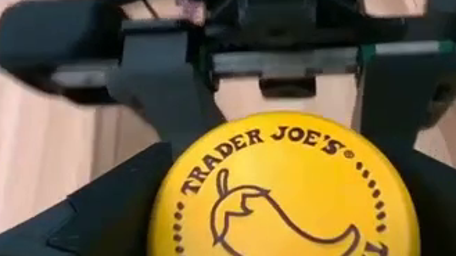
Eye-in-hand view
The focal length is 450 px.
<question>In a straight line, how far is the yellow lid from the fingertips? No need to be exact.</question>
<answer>Approximately 3 cm.</answer>
